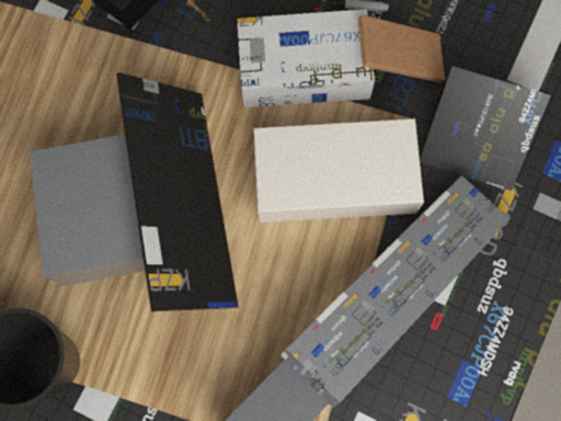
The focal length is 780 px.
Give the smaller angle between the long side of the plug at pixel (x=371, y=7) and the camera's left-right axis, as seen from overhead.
6°
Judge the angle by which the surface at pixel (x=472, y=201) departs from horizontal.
18°
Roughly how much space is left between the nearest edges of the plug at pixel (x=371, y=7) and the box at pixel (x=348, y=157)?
11 cm
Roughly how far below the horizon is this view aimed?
76°
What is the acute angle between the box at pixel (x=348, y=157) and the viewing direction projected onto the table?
89°
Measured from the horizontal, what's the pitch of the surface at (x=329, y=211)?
88°
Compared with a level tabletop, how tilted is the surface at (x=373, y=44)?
33°
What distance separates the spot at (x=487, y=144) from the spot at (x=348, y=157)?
11 cm
